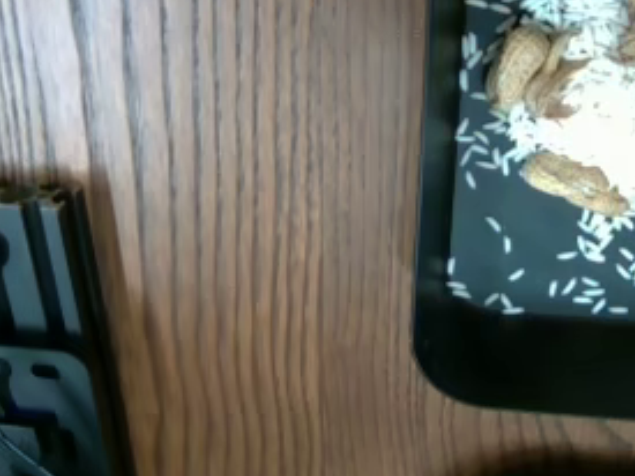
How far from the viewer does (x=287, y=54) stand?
0.765 feet

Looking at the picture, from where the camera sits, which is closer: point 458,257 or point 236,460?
point 458,257

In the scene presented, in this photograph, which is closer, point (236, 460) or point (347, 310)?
point (347, 310)

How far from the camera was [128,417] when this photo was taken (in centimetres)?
31.8

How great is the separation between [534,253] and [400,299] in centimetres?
5.0

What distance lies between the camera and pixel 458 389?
232mm

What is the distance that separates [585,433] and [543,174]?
114 millimetres

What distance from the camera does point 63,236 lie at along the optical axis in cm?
25.9

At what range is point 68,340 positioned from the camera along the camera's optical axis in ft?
0.905

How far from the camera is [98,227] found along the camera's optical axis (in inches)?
10.88

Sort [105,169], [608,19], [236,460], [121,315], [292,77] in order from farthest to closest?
1. [236,460]
2. [121,315]
3. [105,169]
4. [292,77]
5. [608,19]

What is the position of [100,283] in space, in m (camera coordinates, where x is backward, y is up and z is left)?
(-0.287, -0.017, 0.082)

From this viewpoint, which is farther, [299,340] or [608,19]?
[299,340]

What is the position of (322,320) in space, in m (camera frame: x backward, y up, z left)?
(-0.277, -0.030, -0.002)

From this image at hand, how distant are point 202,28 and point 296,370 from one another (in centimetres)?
13.1

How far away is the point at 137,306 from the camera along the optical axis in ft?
0.950

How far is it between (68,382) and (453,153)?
0.164 meters

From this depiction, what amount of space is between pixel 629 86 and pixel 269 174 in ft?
0.380

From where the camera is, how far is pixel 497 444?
28.9 cm

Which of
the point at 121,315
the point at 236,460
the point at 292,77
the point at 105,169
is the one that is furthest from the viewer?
the point at 236,460

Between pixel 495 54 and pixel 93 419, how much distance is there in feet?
0.643

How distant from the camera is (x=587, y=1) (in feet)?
0.667

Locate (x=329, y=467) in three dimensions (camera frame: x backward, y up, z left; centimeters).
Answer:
(-31.1, -9.5, -0.5)
